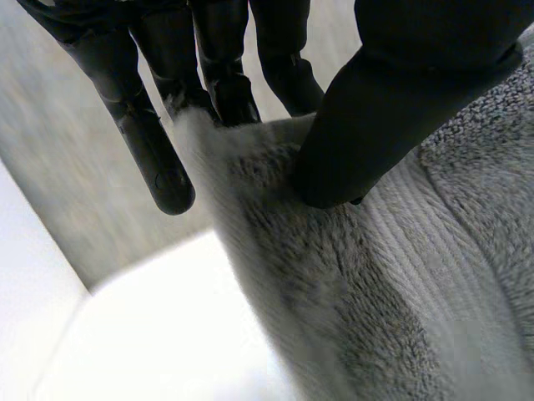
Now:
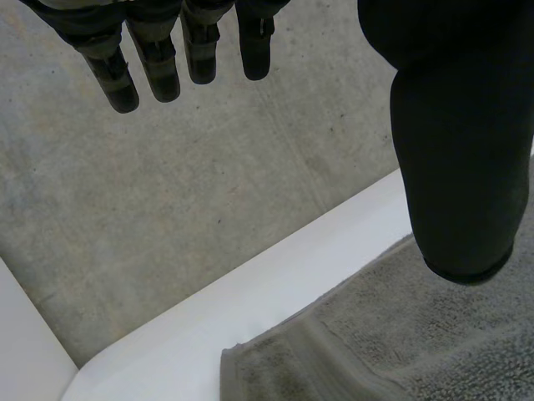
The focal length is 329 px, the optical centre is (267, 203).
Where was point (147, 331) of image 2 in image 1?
[152, 264]
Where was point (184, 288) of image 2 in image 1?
[187, 229]
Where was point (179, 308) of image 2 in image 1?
[182, 247]
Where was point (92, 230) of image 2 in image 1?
[103, 167]
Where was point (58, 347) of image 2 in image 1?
[70, 270]
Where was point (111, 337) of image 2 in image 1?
[117, 266]
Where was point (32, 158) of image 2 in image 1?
[46, 89]
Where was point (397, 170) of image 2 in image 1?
hidden
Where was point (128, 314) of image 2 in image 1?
[134, 247]
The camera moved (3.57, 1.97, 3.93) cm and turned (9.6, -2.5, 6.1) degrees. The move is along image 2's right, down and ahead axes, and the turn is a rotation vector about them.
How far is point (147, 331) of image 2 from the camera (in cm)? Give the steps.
In image 1: (152, 264)
Lens distortion: small
Corrected for the turn = (152, 264) rotated by (-9.6, 2.5, -6.1) degrees = (173, 334)
Parallax in x = 173 - 147 = 26 px
Pixels from centre = 173 - 267 = -94 px
Depth = (focal length × move right - pixels from centre × move ahead) / parallax = (329 × 3.57 - (-94) × 3.93) / 26 = (1174.53 - (-369.42)) / 26 = 1543.95 / 26 = 59.4 cm
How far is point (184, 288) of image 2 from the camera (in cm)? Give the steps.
In image 1: (187, 229)
Lens distortion: small
Corrected for the turn = (187, 229) rotated by (-9.6, 2.5, -6.1) degrees = (206, 293)
Parallax in x = 206 - 184 = 22 px
Pixels from centre = 206 - 267 = -61 px
Depth = (focal length × move right - pixels from centre × move ahead) / parallax = (329 × 3.57 - (-61) × 3.93) / 22 = (1174.53 - (-239.73)) / 22 = 1414.26 / 22 = 64.3 cm
